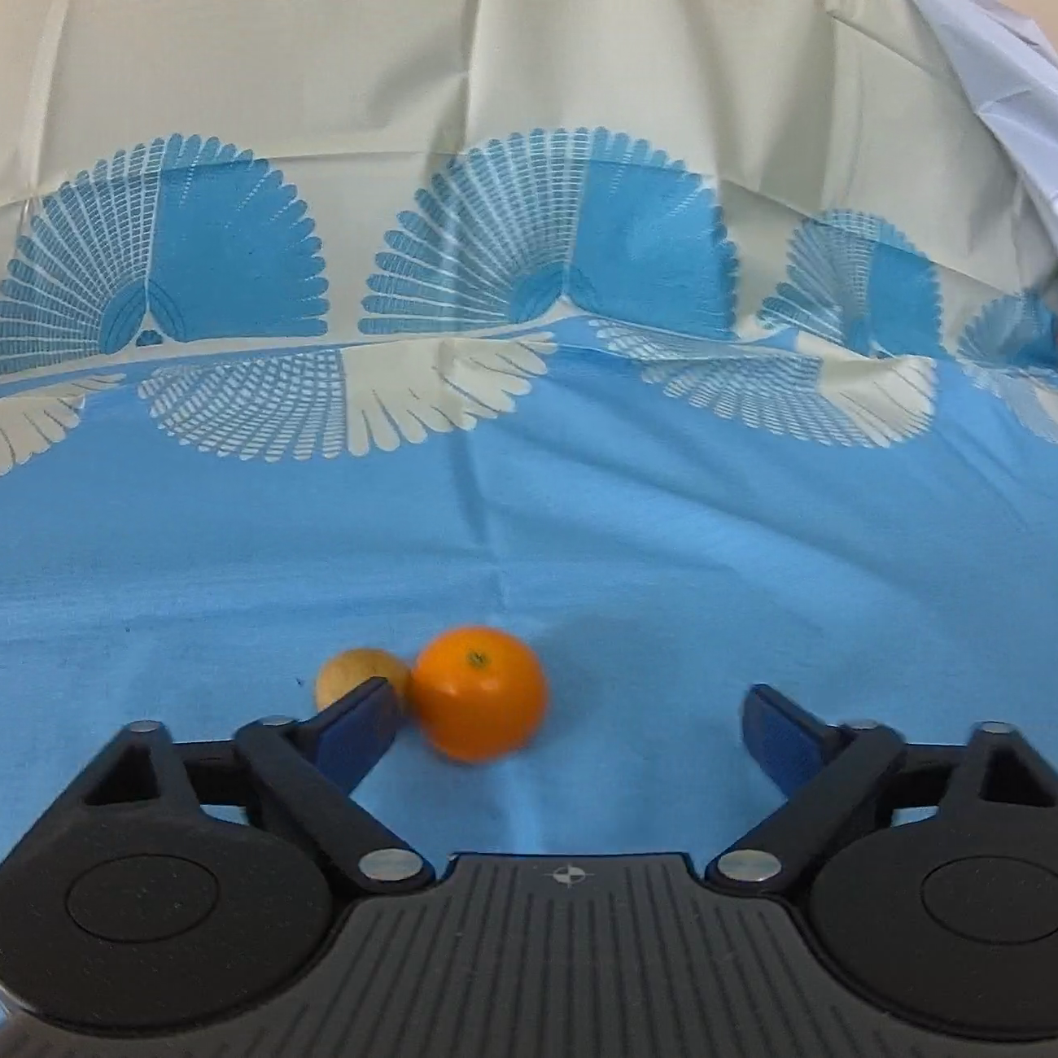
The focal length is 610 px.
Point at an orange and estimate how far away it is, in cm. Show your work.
Location: (478, 692)
Edges: (453, 629), (503, 755)
Apparent size = sqrt((503 - 453)**2 + (755 - 629)**2) = 136 px
Actual size ~ 3.5 cm
Depth = focal length * actual size / apparent size = 610 * 3.5 / 136 = 15.7 cm
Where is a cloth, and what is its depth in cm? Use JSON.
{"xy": [660, 554], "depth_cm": 22.6}
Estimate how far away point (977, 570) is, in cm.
24.3
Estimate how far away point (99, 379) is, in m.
0.306
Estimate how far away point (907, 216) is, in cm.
45.6
